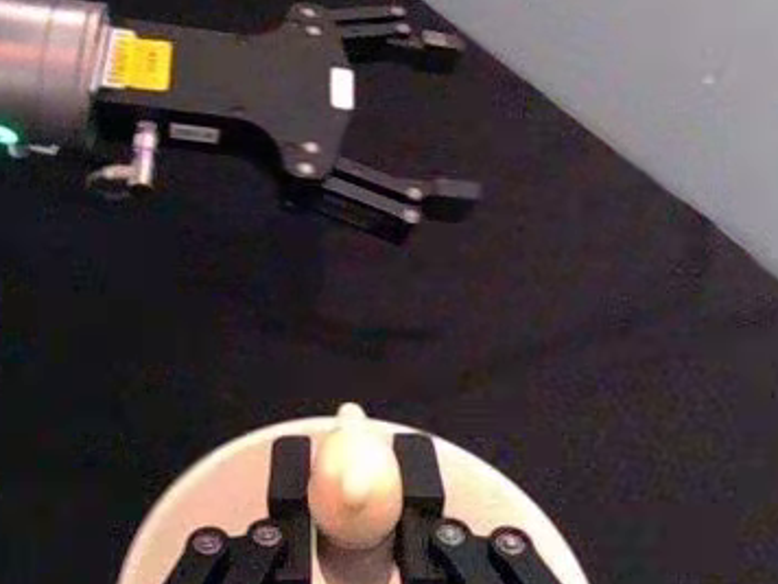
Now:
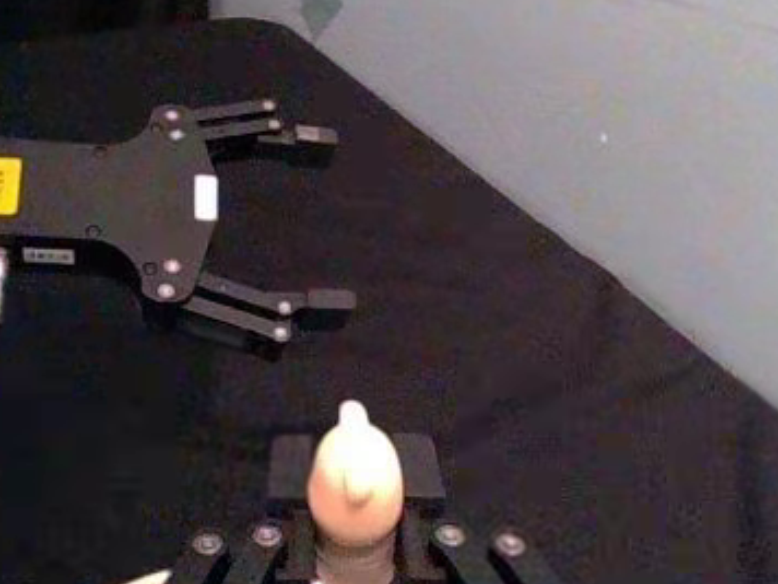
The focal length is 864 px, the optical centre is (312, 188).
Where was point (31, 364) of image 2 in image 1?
[148, 256]
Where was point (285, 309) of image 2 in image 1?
[415, 195]
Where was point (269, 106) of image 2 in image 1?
[398, 11]
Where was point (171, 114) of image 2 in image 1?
[308, 11]
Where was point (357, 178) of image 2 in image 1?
[453, 113]
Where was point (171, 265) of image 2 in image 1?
[310, 147]
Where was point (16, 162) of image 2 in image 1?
[167, 45]
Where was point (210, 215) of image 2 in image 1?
[347, 105]
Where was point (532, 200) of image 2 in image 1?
[626, 142]
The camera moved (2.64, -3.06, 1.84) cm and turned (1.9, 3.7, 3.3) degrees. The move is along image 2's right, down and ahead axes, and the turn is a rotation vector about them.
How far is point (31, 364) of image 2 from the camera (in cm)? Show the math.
Match in image 1: (148, 256)
Lens distortion: small
Without the rotation = (148, 256) rotated by (-1.9, -3.7, -3.3) degrees = (94, 297)
Disparity in y = 297 − 364 = -67 px
Pixels from centre = 297 − 188 = 109 px
Depth = (focal length × move down − pixels from centre × move ahead) ÷ disparity = (864 × (-3.06) − 109 × 1.84) ÷ (-67) = (-2643.84 − 200.56) ÷ (-67) = -2844.4 ÷ (-67) = 42.5 cm
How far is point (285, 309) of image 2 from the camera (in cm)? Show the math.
Match in image 1: (415, 195)
Lens distortion: small
Without the rotation = (415, 195) rotated by (-1.9, -3.7, -3.3) degrees = (360, 219)
Disparity in y = 219 − 309 = -90 px
Pixels from centre = 219 − 188 = 31 px
Depth = (focal length × move down − pixels from centre × move ahead) ÷ disparity = (864 × (-3.06) − 31 × 1.84) ÷ (-90) = (-2643.84 − 57.04) ÷ (-90) = -2700.88 ÷ (-90) = 30.0 cm
